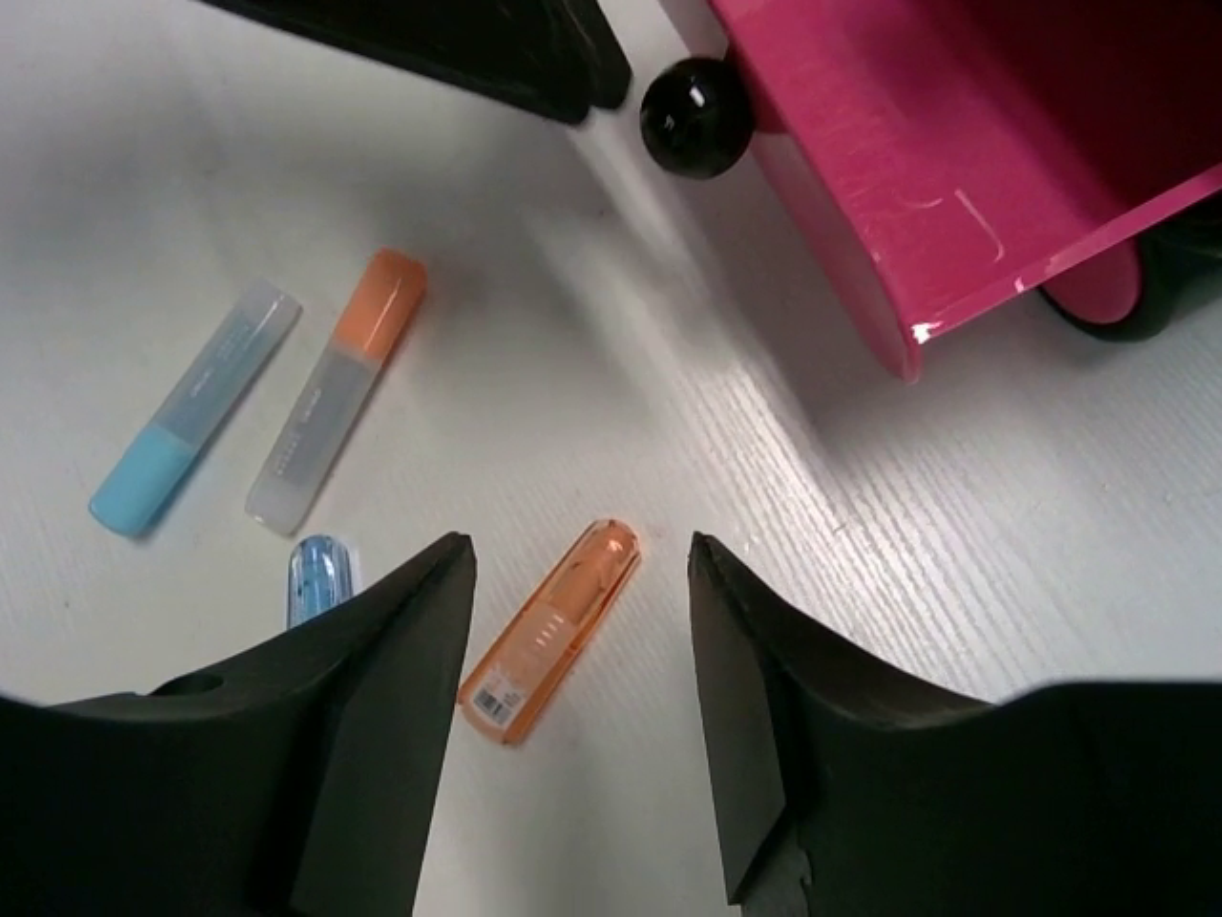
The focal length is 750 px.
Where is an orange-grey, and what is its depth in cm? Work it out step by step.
Position in the image: (338, 388)
Opposite edges: (268, 525), (407, 258)
Size in the image = sqrt((407 - 268)^2 + (525 - 258)^2) = 301 px
Physical size: about 11.8 cm
Depth = focal length * physical size / size in the image = 750 * 11.8 / 301 = 29.4 cm
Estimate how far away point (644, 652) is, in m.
0.259
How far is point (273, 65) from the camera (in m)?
0.347
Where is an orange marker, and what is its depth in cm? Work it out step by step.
Position in the image: (550, 631)
Opposite edges: (480, 733), (618, 520)
Size in the image = sqrt((618 - 480)^2 + (733 - 520)^2) = 254 px
Physical size: about 8.7 cm
Depth = focal length * physical size / size in the image = 750 * 8.7 / 254 = 25.7 cm
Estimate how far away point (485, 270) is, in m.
0.302
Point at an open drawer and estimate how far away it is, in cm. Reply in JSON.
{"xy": [955, 153], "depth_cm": 19.8}
